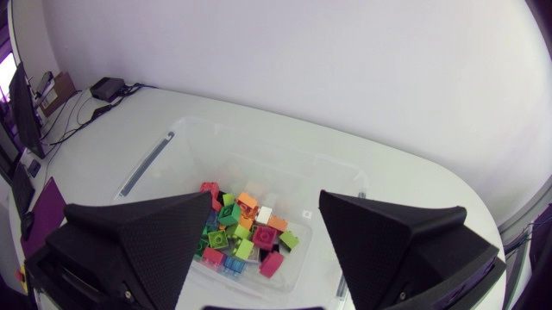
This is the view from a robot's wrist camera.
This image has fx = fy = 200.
In this image, which is closer: the container seen at x=151, y=162 or pixel x=116, y=159?
The container seen at x=151, y=162
Give me the range from the camera to pixel x=379, y=145. Report lengths in cm. Roughly is fine.
49 centimeters
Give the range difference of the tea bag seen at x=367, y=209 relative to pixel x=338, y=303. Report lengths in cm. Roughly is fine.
I don't see a tea bag.
From the camera, how far is pixel x=266, y=89? Report lengths in cm. Roughly is fine.
54 centimeters
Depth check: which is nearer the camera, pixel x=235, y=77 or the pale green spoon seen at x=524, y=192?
I can't answer that: there isn't a pale green spoon in the photo.
